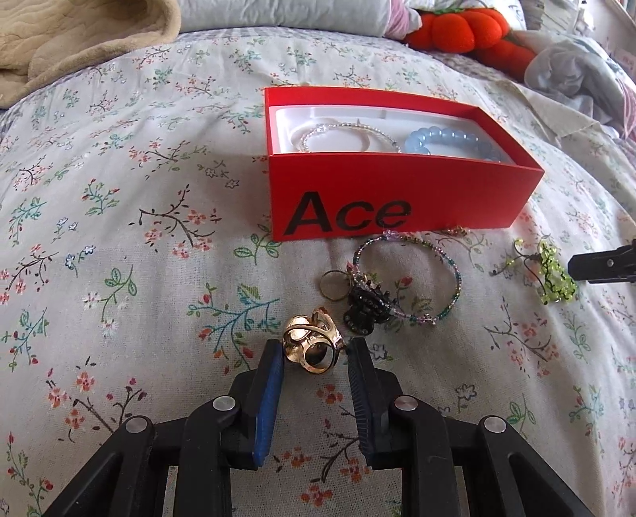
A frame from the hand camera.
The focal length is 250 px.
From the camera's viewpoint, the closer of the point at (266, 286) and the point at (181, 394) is the point at (181, 394).
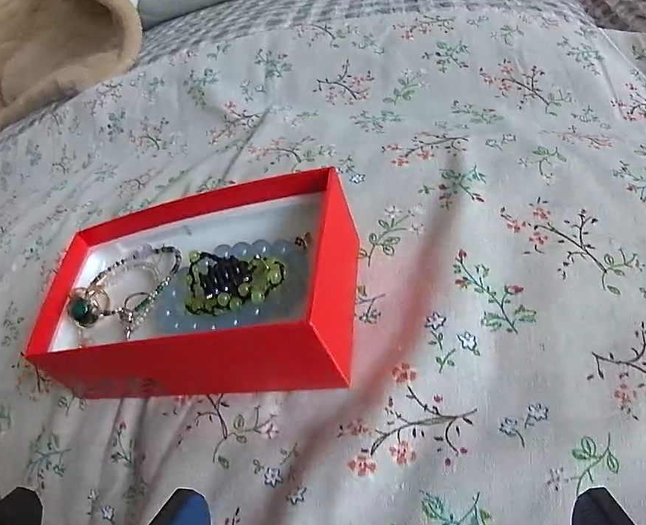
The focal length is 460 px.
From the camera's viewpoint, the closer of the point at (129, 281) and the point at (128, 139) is the point at (129, 281).
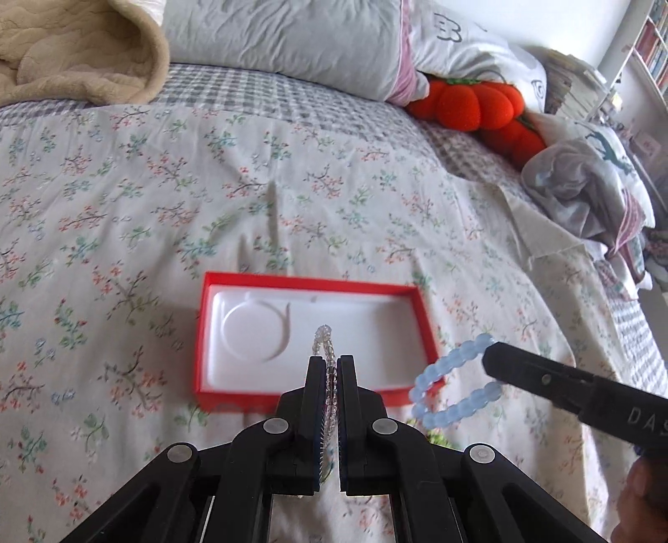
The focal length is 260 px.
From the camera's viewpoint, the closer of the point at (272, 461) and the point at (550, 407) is the point at (272, 461).
